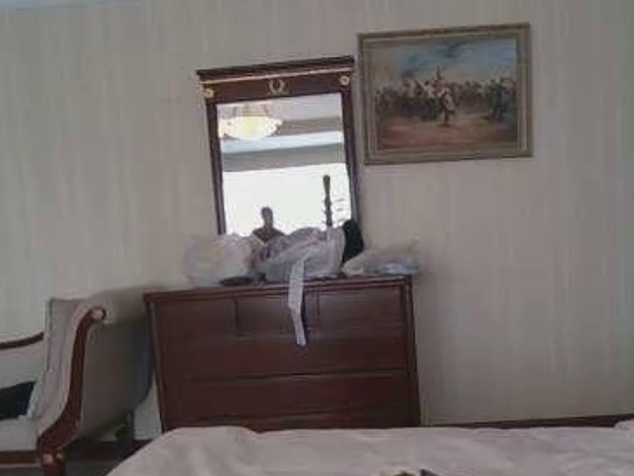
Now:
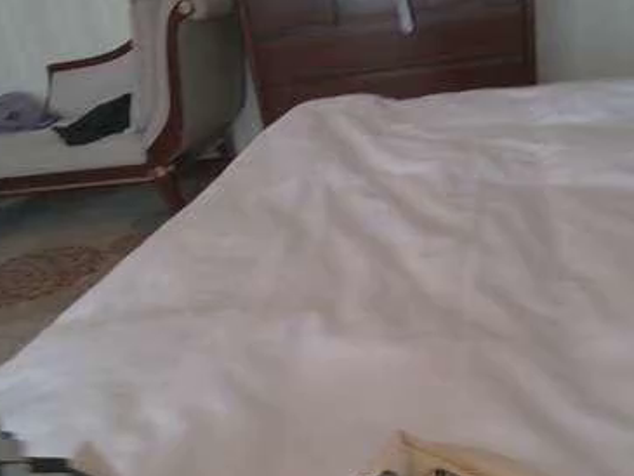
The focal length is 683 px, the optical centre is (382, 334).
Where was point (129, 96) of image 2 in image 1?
[31, 384]
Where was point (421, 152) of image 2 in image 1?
out of view
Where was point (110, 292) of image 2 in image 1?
out of view
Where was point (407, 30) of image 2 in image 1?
[301, 344]
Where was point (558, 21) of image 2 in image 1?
[440, 339]
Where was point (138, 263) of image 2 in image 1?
out of view
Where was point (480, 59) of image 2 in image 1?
[366, 372]
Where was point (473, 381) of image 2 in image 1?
out of view
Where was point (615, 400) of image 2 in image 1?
out of view
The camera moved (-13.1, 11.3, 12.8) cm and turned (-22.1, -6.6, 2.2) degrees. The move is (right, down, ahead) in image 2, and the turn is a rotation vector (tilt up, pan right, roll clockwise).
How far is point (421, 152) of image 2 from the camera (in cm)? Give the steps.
Same point in image 1: out of view, so can't triangulate
Depth ≈ 100.4 cm
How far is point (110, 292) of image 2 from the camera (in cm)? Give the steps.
Same point in image 1: out of view, so can't triangulate
Depth ≈ 68.8 cm
